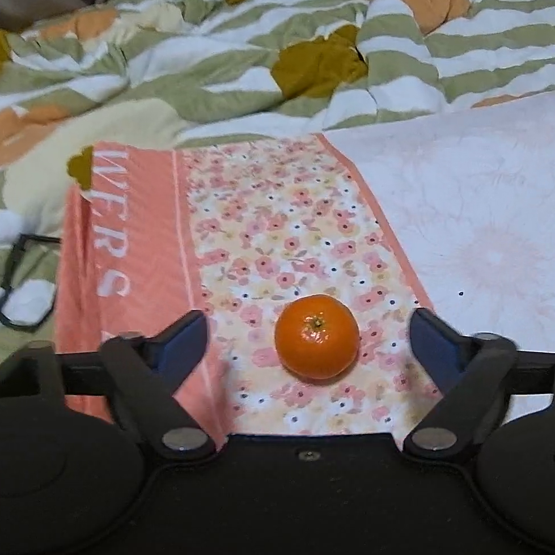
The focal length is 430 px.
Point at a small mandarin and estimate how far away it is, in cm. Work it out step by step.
Position in the image: (316, 343)
Endpoints: (275, 349), (359, 330)
Span in pixels = sqrt((359 - 275)**2 + (349 - 330)**2) = 86 px
True span ~ 3.7 cm
Distance = focal length * true span / span in pixels = 430 * 3.7 / 86 = 18.5 cm
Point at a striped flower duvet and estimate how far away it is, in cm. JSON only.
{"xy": [253, 53], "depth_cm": 67.5}
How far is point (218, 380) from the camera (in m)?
0.187
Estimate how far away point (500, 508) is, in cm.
4.3
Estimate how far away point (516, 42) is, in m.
0.723
